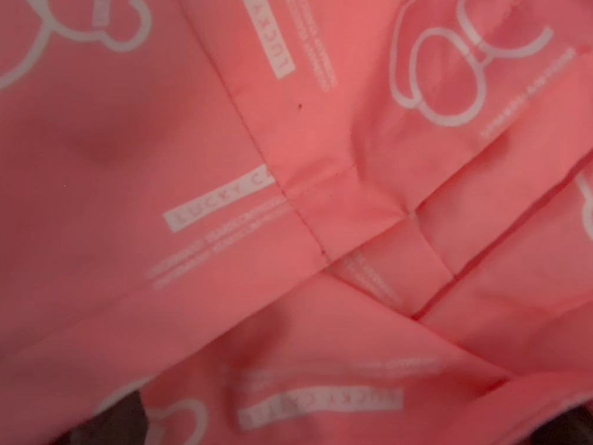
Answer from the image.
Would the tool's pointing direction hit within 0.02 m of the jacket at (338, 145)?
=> no
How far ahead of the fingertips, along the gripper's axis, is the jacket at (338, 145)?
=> 3.0 cm
